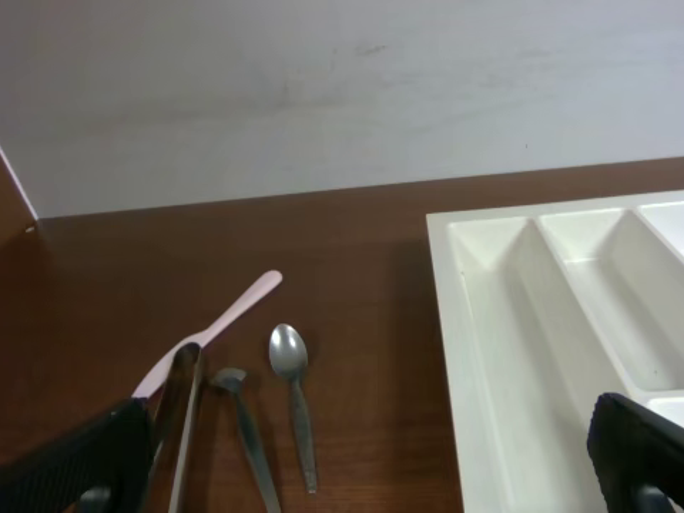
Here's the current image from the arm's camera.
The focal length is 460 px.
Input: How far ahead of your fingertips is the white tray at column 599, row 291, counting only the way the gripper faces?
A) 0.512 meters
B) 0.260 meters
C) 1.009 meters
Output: B)
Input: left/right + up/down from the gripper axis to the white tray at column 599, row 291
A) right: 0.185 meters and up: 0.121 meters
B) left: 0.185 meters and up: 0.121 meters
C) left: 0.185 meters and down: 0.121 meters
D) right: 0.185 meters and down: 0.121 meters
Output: D)
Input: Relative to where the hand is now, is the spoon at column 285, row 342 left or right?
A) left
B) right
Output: A)
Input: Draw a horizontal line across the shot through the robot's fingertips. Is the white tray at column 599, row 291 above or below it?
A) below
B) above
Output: B)
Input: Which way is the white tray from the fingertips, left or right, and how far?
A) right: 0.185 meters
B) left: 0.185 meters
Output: A)
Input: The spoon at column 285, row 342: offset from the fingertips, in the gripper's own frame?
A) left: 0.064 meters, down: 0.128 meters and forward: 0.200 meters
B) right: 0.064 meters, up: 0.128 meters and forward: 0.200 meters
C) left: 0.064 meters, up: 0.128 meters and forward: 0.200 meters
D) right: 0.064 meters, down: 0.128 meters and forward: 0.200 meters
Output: A)
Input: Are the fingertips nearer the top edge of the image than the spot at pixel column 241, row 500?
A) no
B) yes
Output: B)
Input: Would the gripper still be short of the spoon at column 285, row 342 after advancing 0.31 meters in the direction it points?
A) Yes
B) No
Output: B)
